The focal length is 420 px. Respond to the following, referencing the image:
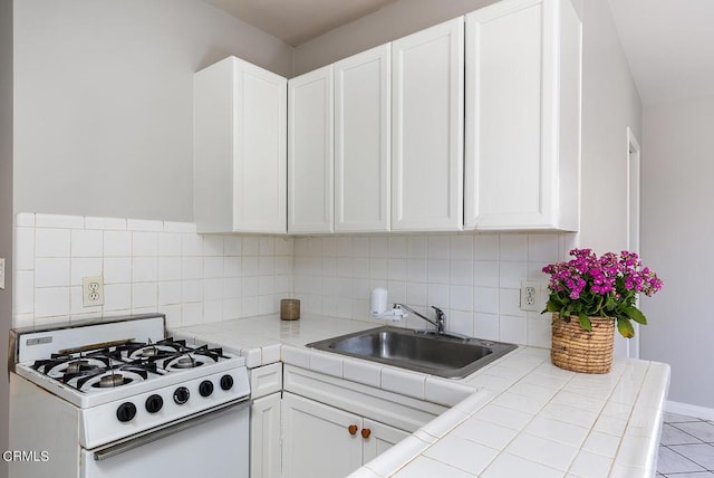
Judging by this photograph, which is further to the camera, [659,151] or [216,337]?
[659,151]

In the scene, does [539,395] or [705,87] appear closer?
[539,395]

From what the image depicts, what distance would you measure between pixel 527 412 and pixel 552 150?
2.77 ft

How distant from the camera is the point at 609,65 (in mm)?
2260

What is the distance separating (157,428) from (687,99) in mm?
4289

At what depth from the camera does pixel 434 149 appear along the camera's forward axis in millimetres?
1684

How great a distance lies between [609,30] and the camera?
2.25m

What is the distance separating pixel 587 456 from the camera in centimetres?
86

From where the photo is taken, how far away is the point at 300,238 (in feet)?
8.75

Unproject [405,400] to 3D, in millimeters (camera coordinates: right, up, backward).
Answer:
(163, -542, -1415)

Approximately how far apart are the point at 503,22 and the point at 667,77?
2394 mm

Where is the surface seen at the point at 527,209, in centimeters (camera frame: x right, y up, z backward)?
(59, 10, -146)

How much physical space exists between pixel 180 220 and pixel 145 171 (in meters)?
0.28

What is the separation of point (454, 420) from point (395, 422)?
0.47m

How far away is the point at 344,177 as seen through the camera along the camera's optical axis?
1.98 metres

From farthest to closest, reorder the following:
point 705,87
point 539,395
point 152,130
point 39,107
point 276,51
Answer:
point 705,87 → point 276,51 → point 152,130 → point 39,107 → point 539,395

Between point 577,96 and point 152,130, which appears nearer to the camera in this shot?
point 577,96

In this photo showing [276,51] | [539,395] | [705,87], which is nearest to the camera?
[539,395]

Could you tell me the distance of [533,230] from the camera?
152 cm

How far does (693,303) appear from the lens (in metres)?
3.37

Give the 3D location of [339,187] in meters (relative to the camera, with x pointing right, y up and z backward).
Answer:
(-0.08, 0.25, -2.00)

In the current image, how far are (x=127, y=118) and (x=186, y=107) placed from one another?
1.03 feet

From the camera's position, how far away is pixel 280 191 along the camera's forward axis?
2203 millimetres
